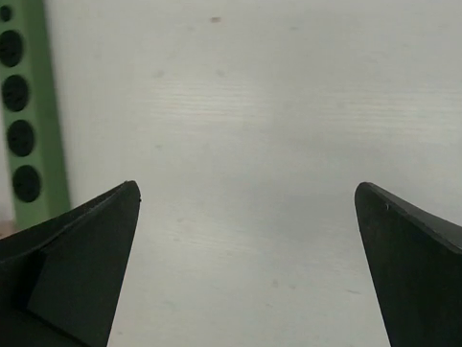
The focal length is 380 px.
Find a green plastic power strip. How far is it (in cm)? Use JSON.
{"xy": [34, 148], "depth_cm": 35.7}
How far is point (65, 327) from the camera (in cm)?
9.2
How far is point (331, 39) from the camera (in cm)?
29.8
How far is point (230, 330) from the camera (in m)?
0.329
